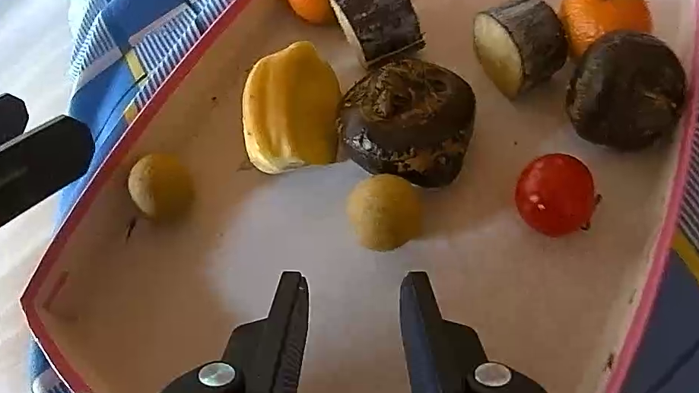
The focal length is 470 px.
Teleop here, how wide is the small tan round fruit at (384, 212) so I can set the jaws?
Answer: 0.9 in.
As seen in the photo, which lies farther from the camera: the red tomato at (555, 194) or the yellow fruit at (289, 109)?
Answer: The yellow fruit.
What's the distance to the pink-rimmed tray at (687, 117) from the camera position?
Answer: 5.0 in.
